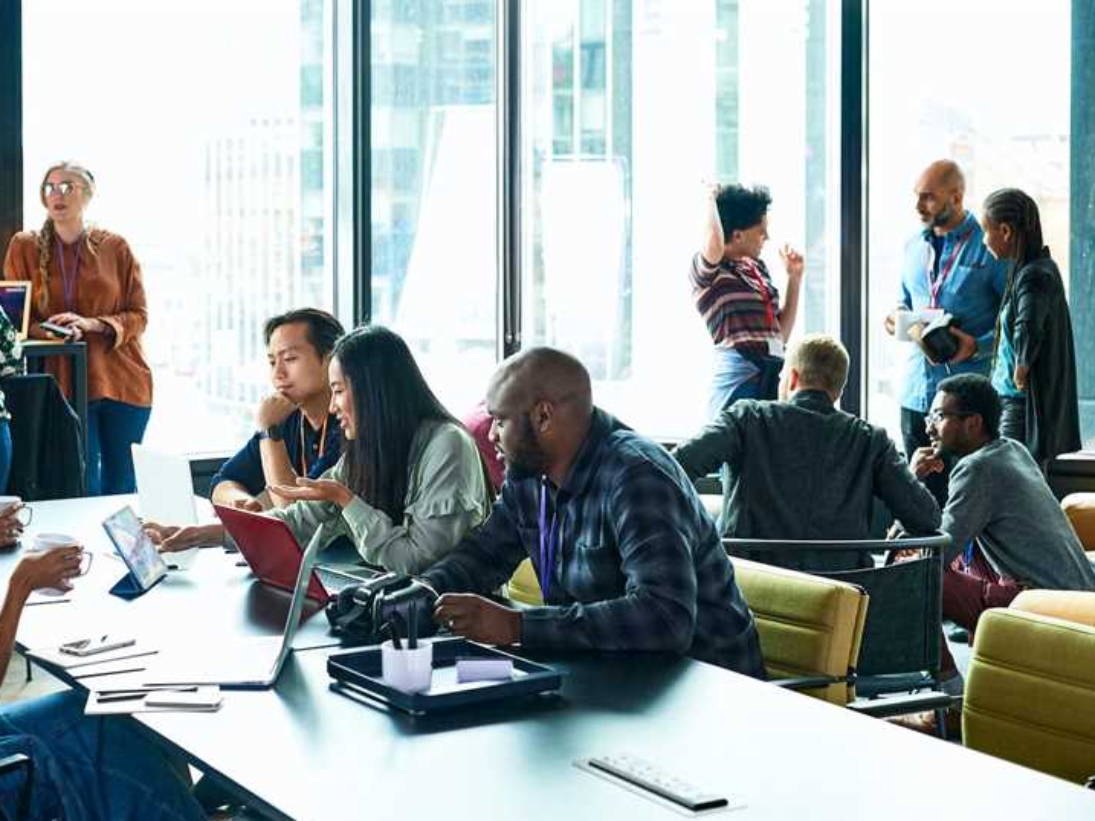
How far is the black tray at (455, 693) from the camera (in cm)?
302.5
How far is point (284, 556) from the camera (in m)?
4.16
